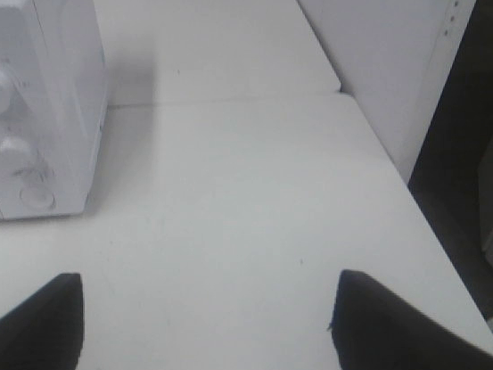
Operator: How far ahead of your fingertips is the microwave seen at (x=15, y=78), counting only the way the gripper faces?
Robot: 316 millimetres.
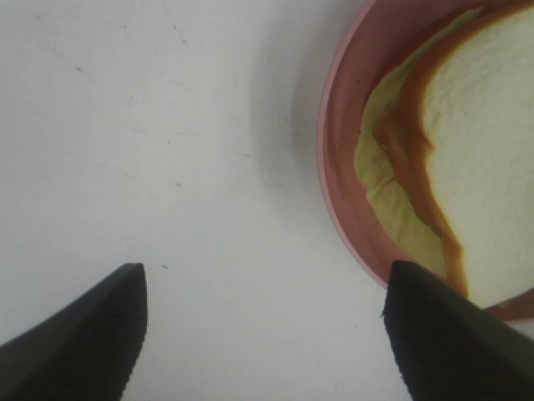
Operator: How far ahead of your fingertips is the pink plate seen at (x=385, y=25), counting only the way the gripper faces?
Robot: 128 millimetres.
